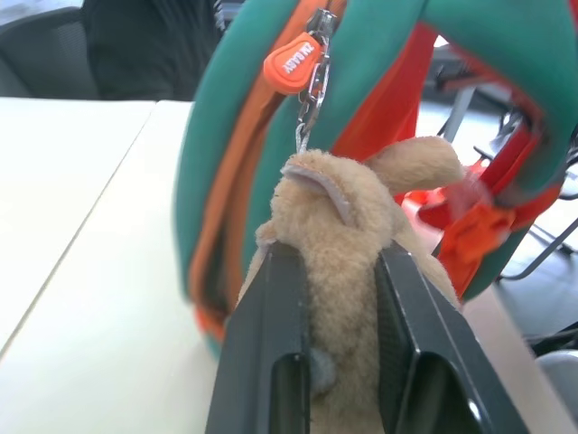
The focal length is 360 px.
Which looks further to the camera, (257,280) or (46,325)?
(46,325)

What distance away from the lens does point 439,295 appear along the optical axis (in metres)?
0.065

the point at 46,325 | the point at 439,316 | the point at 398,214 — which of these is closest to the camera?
the point at 439,316

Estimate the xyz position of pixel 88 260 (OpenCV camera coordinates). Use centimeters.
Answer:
(-18.5, 3.9, 32.7)

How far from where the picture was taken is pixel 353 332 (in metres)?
0.070

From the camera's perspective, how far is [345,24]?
106 millimetres

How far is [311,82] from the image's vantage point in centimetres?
10.4

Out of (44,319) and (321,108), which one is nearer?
(321,108)

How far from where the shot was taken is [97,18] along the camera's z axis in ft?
2.581

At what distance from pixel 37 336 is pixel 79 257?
82 millimetres

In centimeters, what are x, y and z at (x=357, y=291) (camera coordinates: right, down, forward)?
(1.4, 1.5, 7.2)

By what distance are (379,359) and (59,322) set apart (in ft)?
0.967

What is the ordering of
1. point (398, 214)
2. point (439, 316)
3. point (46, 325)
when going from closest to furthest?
point (439, 316)
point (398, 214)
point (46, 325)

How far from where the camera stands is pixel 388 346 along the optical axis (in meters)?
0.065

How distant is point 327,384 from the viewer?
69 millimetres

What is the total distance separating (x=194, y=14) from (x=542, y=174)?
0.876m

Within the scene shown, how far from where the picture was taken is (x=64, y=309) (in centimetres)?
28.7

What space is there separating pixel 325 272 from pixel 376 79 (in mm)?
68

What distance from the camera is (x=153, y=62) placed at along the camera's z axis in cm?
83.2

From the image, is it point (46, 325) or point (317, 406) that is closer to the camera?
point (317, 406)

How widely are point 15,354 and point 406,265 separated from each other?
0.999ft

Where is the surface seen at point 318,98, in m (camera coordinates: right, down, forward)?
(0.009, -0.036, 0.107)
